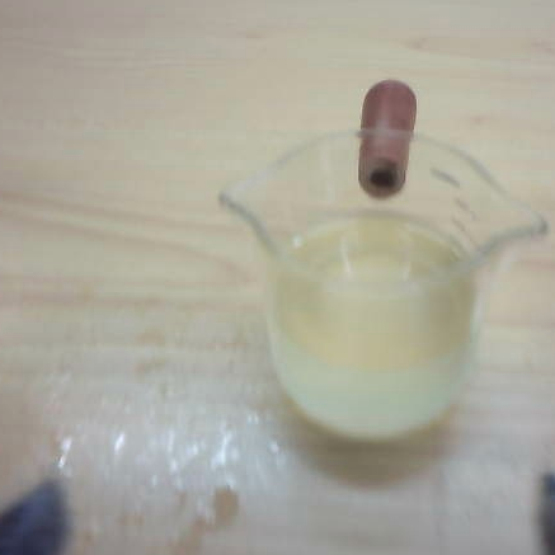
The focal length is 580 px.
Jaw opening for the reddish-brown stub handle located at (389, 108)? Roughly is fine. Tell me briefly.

Somewhere near 15 mm.

